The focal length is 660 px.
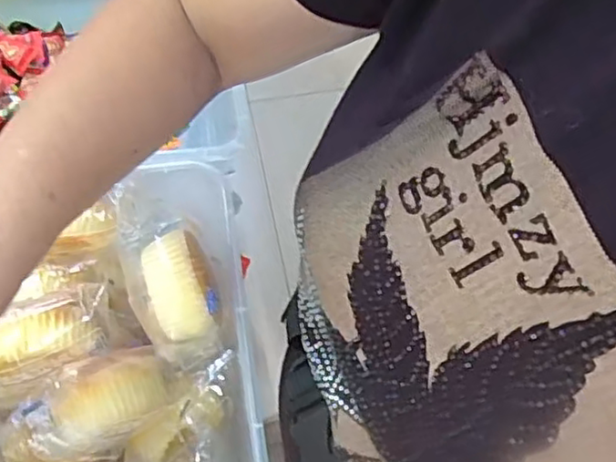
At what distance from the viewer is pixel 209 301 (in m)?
0.40

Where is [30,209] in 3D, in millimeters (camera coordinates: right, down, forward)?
(-133, -10, 299)

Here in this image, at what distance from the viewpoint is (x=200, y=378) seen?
0.43 m

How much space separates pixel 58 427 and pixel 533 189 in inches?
11.10

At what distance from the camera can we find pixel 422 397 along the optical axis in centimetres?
24.4

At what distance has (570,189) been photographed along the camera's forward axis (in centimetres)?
19.3

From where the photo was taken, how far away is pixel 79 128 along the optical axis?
31.5cm

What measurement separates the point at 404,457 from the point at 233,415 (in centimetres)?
23.8

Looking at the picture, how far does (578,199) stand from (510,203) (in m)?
0.02

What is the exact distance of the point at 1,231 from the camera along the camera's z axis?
0.956 ft

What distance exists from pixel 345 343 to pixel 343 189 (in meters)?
0.06

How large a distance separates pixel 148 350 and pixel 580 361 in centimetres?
27.2

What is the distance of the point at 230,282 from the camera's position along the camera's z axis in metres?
0.42

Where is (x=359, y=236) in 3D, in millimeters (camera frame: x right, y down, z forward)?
(18, 2, 252)

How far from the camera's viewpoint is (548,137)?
19.7cm

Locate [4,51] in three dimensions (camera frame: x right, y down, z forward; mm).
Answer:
(-273, -160, 557)

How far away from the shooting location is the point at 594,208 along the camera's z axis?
0.19 m
